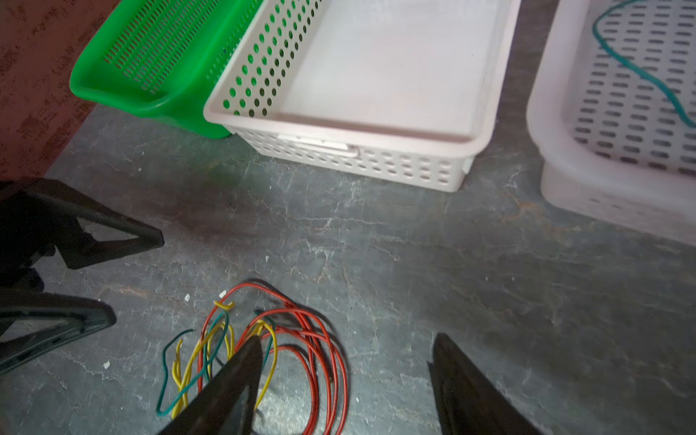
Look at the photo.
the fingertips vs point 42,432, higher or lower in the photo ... higher
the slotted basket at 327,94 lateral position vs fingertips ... 2.3 centimetres left
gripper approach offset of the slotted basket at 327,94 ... 27.6 centimetres
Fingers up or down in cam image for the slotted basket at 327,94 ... up
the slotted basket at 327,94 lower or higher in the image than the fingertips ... higher
